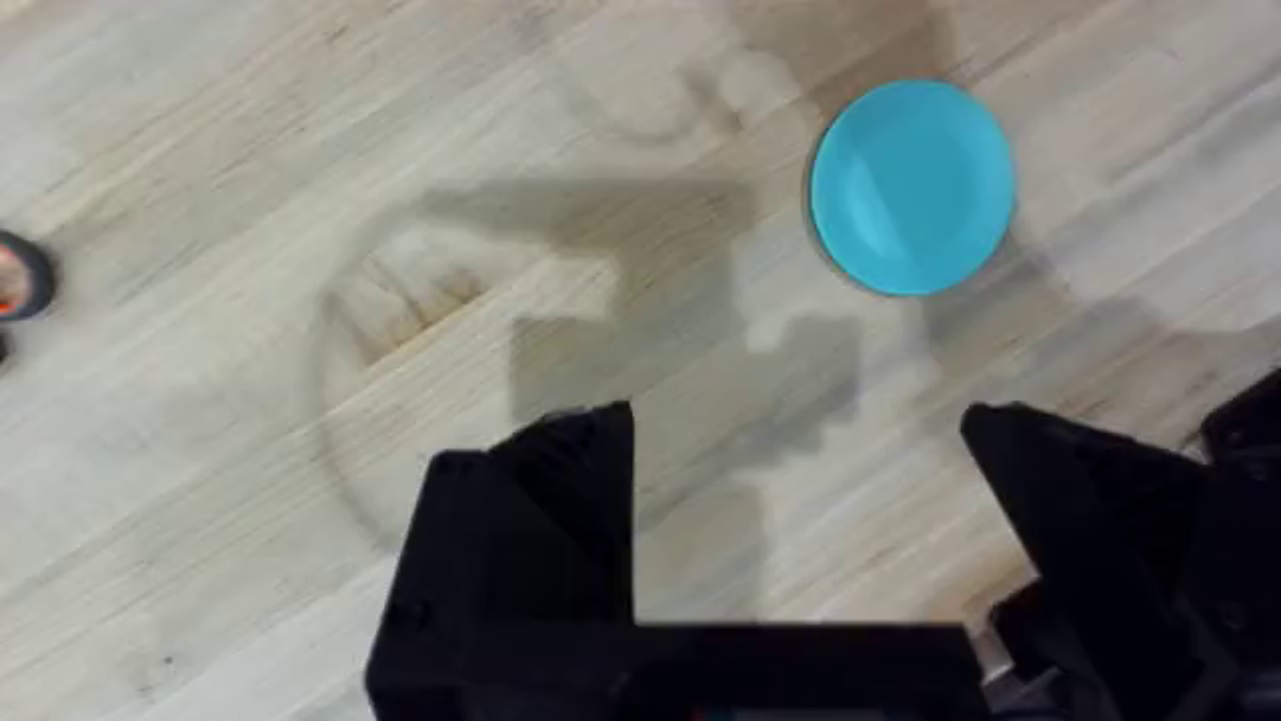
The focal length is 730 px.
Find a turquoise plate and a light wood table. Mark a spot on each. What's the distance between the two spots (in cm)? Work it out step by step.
Turquoise plate: at (915, 185), depth ≈ 39.8 cm
Light wood table: at (243, 183), depth ≈ 36.7 cm
Offset in the image plane ≈ 35.1 cm
Depth offset = 39.8 - 36.7 = 3.1 cm
Total distance = √(offset in the image plane² + depth offset²) = √(35.1² + 3.1²) = 35.2 cm
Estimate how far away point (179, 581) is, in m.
0.39
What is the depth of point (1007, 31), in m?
0.40
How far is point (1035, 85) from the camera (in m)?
0.40
